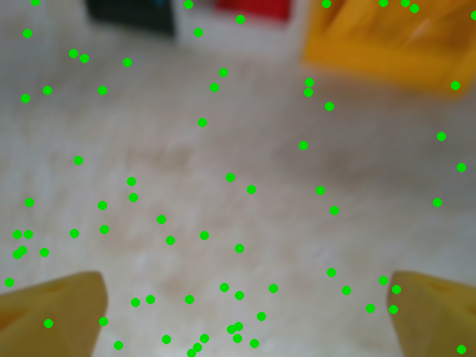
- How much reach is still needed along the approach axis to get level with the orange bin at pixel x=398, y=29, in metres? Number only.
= 0.194
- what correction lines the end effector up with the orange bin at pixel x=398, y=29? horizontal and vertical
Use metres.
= 0.118 right, then 0.064 up
